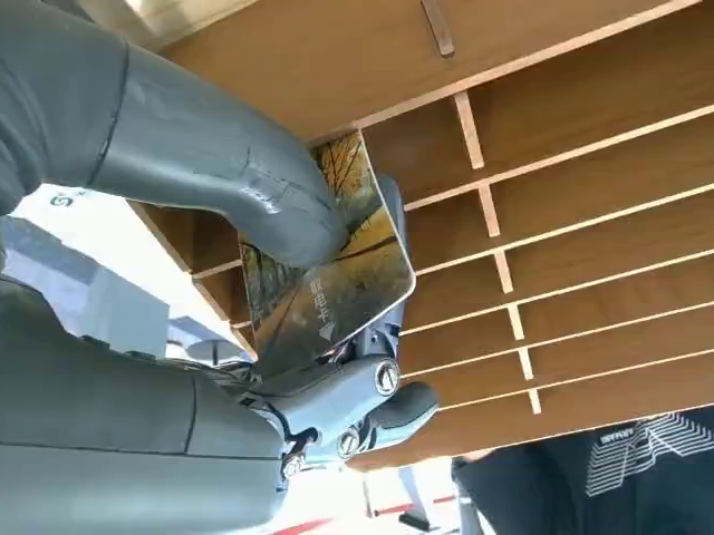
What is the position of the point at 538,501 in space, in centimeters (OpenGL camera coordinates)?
(27.7, -35.9, -74.5)

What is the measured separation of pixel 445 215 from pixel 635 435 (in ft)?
2.442

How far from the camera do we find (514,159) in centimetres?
14.9

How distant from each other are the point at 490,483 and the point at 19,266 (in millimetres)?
1559

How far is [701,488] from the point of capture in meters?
0.704

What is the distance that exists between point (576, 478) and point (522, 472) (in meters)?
0.080

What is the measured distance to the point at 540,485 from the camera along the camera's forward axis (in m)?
0.753

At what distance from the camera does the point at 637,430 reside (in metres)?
0.748

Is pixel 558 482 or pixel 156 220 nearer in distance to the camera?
pixel 156 220

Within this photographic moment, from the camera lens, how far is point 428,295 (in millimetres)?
195

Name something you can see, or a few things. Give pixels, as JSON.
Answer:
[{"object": "card", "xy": [326, 262]}]

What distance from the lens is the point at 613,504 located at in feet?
2.368

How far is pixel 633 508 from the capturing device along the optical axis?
2.337ft

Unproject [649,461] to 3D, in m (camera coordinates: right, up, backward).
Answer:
(0.436, -0.291, -0.729)

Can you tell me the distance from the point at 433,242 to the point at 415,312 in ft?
0.110

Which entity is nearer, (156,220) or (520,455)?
(156,220)

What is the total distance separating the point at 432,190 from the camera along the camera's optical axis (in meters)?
0.153
